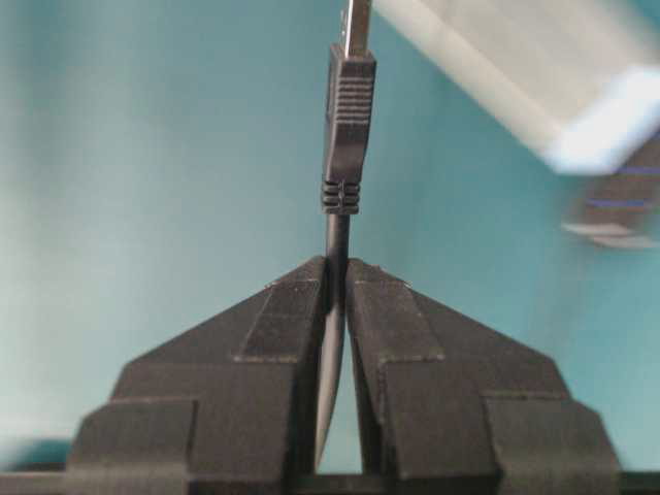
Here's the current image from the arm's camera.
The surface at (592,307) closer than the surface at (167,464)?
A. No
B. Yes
A. No
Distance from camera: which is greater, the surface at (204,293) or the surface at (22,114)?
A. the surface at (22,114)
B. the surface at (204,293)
B. the surface at (204,293)
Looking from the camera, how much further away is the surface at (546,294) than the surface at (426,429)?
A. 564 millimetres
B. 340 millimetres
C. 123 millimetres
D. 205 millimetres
B. 340 millimetres
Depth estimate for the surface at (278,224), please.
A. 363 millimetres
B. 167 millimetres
A. 363 millimetres
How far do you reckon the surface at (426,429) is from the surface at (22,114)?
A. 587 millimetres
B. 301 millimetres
B. 301 millimetres
